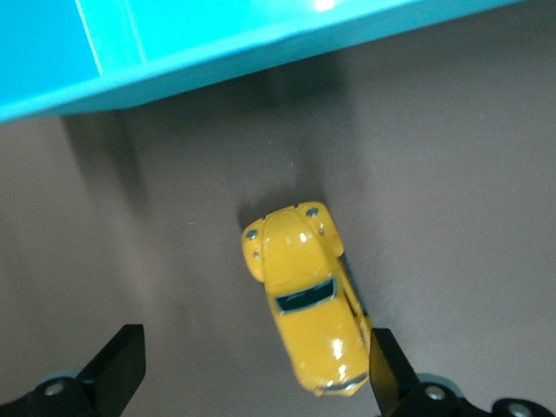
Determine the distance from the point at (x=113, y=287) to the point at (x=218, y=14). [centimeters]
15.5

Estimate how far from the lens the point at (x=371, y=147) is. [centimeters]
19.2

Are the camera and the point at (x=495, y=297) less than 10 centimetres apart? Write 1 for yes and 0 for no.
0

